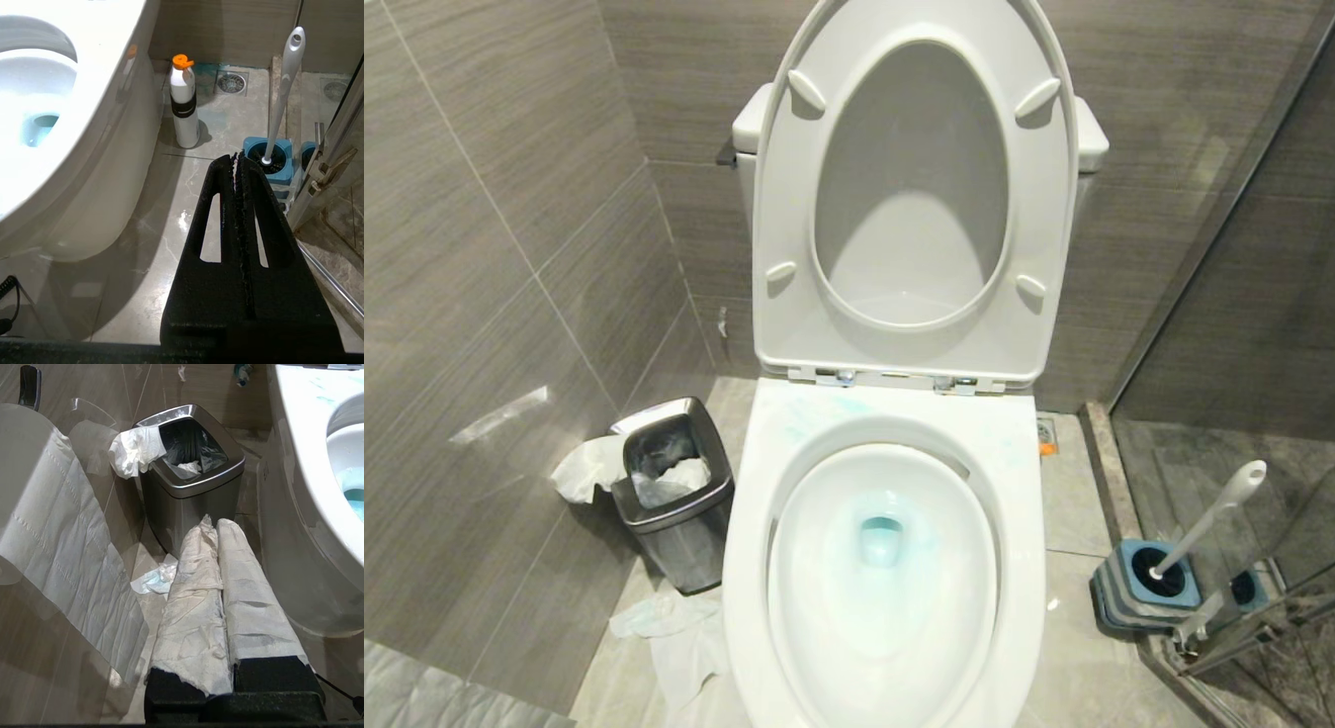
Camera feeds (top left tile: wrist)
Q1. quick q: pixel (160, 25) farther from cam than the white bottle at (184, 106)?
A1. yep

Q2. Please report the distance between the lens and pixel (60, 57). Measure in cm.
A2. 58.7

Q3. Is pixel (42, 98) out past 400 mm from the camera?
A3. yep

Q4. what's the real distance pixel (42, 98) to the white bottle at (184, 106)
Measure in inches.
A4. 11.5

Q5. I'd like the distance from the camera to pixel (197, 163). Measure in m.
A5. 0.860

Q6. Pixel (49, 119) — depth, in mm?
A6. 673

